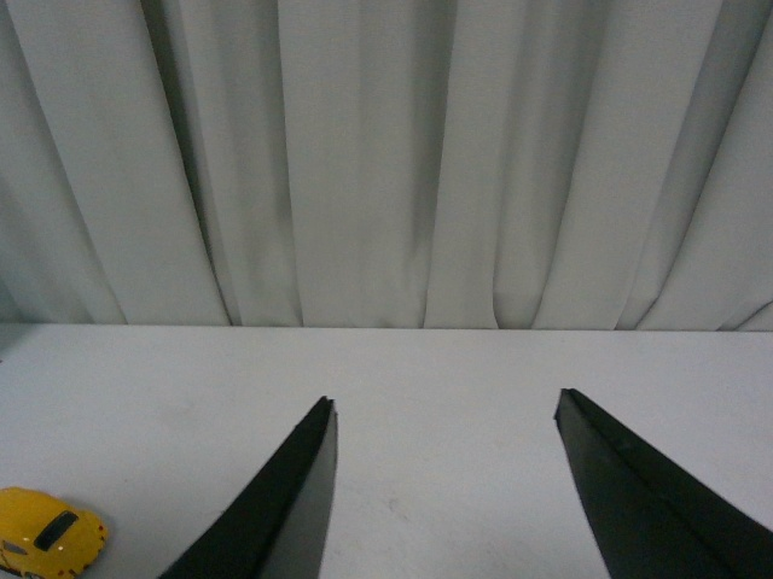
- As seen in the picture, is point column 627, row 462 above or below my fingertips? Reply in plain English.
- In the picture, point column 627, row 462 is below the fingertips.
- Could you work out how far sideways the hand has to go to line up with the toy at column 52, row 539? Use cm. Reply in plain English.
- To line the gripper up with the toy at column 52, row 539, it needs to move 22.4 cm left.
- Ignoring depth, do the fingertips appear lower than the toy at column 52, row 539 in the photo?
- No.
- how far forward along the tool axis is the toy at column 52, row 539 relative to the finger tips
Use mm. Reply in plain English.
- The axial distance from the jaws to the toy at column 52, row 539 is 111 mm.
